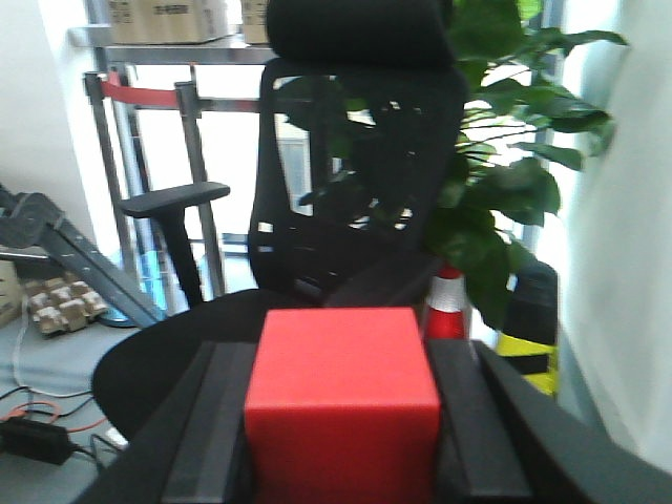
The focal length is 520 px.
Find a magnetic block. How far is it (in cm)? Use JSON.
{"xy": [341, 411], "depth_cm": 8.0}
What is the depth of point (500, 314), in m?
1.273
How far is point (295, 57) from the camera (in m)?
1.055
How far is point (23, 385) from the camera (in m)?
1.556
